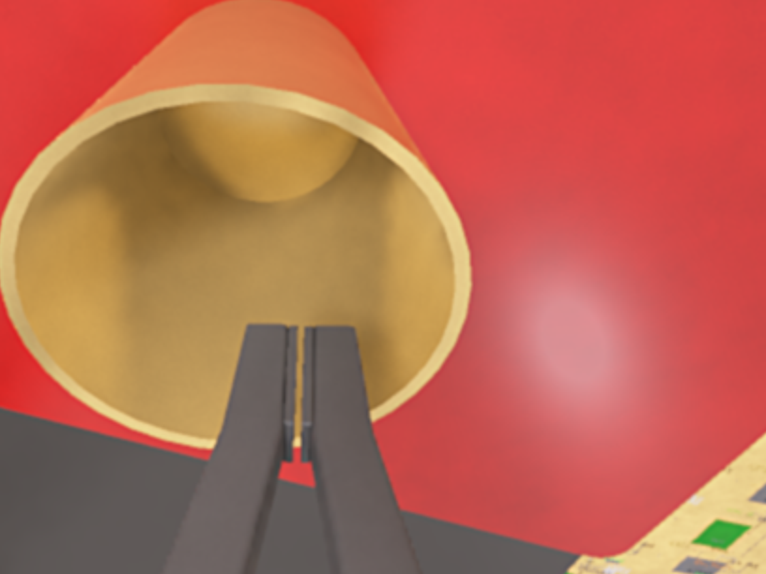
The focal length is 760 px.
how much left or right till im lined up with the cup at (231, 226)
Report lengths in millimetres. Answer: left by 23 mm
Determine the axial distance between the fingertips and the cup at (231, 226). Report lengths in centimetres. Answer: 8 cm
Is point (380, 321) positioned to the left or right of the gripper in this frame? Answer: right
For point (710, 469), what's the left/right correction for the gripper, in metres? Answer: right by 0.17 m
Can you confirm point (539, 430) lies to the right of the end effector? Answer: yes
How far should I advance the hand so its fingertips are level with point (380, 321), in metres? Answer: 0.03 m
